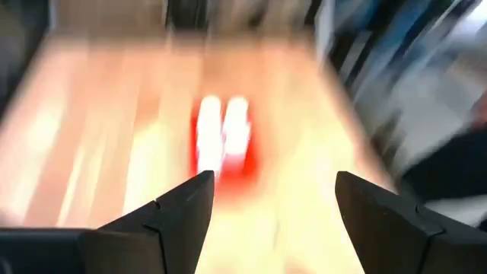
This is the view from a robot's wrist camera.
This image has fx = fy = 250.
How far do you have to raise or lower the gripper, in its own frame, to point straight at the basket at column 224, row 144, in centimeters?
10.7 down
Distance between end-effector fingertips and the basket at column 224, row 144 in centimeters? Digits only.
34.6
